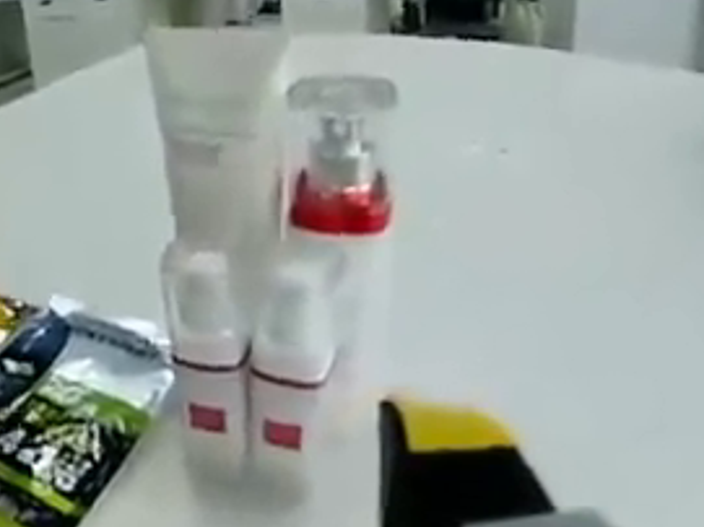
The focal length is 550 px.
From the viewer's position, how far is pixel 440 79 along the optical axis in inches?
31.22

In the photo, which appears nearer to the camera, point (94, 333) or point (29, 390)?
point (29, 390)

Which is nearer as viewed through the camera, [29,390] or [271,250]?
[271,250]

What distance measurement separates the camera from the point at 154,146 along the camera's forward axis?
55.1 centimetres

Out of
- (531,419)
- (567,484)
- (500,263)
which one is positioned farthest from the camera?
(500,263)

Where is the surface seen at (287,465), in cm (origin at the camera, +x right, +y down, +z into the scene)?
(-2.1, 8.2, 21.0)

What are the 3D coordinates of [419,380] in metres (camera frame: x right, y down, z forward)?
(0.040, 0.064, 0.298)

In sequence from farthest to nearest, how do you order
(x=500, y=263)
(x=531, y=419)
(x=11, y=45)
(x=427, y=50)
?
(x=11, y=45), (x=427, y=50), (x=500, y=263), (x=531, y=419)

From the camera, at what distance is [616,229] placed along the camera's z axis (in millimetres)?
439

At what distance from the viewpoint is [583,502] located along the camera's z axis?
0.231 m

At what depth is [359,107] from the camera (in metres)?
0.180

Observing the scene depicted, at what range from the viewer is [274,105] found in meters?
0.187

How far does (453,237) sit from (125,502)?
299mm

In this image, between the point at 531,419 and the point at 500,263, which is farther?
the point at 500,263

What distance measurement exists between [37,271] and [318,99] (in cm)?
27.9

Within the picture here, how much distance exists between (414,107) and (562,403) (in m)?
0.479

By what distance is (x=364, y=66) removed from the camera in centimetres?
84.4

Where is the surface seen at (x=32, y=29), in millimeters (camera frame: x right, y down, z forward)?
(-1696, -1272, 2392)

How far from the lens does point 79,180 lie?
473 millimetres

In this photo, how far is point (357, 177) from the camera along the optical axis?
0.193m

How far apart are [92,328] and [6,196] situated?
240 millimetres

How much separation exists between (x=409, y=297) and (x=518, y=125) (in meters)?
0.370

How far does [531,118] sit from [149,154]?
0.474 metres
